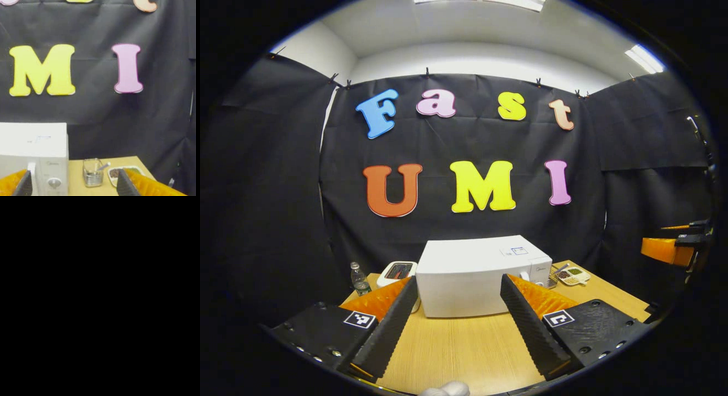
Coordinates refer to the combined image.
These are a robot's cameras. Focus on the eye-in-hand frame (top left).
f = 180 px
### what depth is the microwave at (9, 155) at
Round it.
About 44 cm.

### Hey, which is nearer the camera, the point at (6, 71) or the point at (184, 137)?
The point at (6, 71).

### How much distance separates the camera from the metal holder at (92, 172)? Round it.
About 66 cm.

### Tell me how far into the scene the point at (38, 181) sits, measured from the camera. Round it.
About 47 cm.

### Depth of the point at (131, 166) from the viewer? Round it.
About 81 cm.

